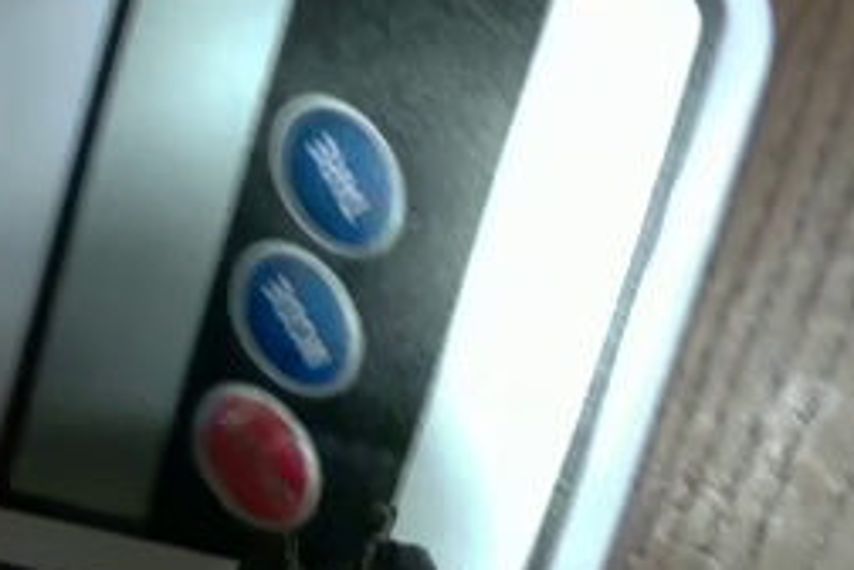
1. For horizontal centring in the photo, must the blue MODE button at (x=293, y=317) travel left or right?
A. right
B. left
A.
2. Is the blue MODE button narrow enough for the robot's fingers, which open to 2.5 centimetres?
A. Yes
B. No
A.
